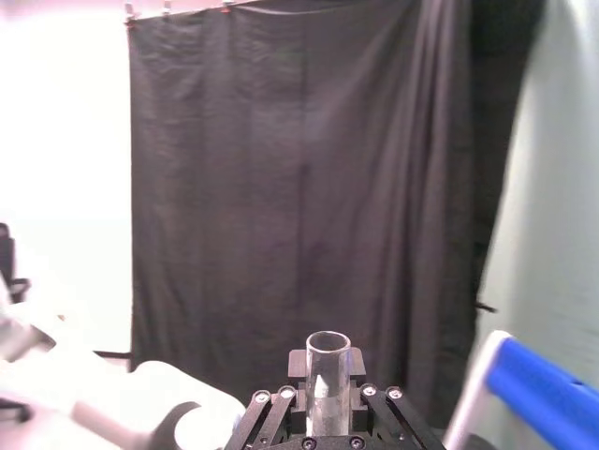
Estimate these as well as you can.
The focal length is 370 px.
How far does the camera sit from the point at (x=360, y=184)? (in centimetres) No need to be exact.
It's roughly 120 centimetres from the lens.
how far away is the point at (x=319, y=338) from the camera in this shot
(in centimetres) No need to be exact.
Around 15 centimetres.
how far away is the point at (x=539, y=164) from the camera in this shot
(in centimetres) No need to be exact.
Estimated at 104 centimetres.
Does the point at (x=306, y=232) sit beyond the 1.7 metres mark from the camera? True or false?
false
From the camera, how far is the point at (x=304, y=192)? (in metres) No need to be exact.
Estimated at 1.23 metres.
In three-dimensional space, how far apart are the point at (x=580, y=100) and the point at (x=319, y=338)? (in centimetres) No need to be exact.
They're about 108 centimetres apart.
